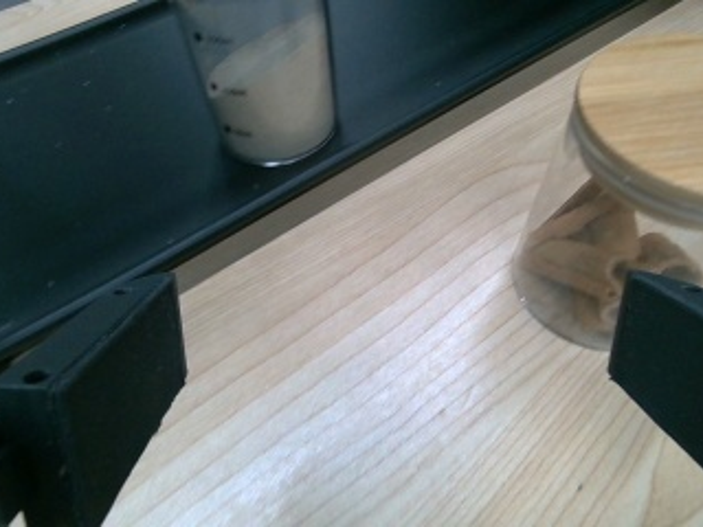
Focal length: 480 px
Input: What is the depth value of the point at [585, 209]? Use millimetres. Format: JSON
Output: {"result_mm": 141}
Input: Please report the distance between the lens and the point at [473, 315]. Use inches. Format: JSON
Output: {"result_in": 7.8}
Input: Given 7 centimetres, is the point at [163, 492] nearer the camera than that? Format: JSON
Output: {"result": false}
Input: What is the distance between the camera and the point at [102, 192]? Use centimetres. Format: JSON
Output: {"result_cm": 22.3}
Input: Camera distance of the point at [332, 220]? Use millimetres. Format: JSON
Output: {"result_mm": 227}
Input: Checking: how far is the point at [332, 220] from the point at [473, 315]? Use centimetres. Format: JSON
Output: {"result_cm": 7.8}
